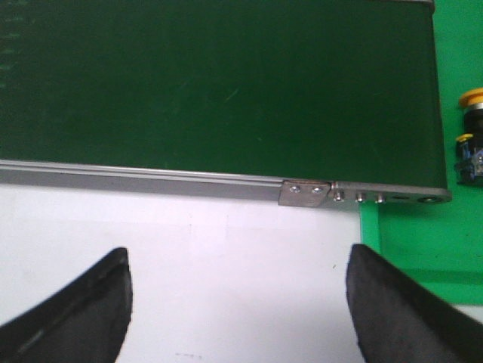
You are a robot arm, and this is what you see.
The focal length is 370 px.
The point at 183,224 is 0.0 inches above the table.
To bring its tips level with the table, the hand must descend 7.6 inches.
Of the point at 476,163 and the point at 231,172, the point at 476,163 is lower.
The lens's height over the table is 12.4 inches.
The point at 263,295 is 0.0 inches above the table.
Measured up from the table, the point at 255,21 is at 2.7 inches.
